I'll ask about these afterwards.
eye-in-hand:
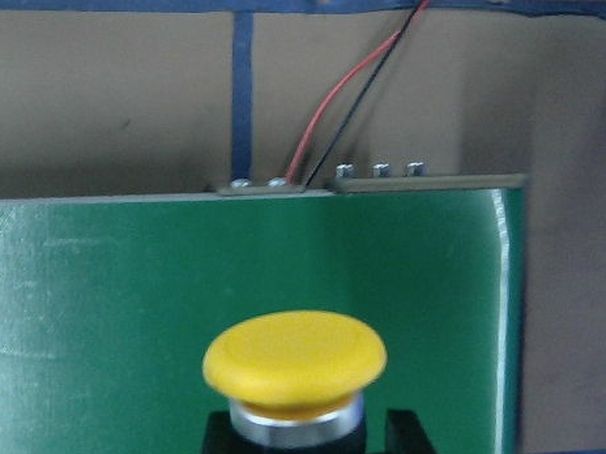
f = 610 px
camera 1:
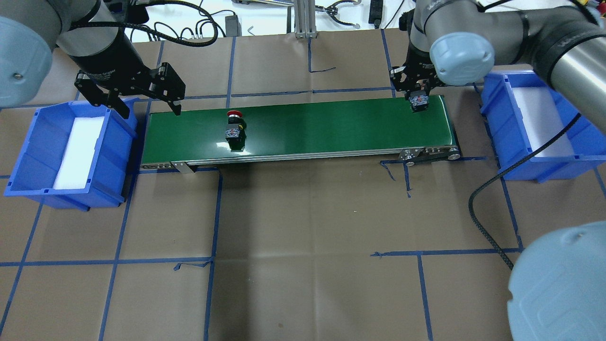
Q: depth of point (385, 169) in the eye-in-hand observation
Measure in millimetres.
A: 303 millimeters.
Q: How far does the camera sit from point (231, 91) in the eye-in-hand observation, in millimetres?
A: 293 millimeters.
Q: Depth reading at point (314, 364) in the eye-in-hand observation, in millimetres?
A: 142 millimeters.
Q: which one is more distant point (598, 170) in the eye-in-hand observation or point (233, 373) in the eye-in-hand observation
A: Point (598, 170) in the eye-in-hand observation.
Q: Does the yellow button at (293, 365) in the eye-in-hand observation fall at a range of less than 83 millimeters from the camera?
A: Nope.
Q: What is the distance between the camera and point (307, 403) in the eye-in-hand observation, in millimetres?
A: 137 millimeters.
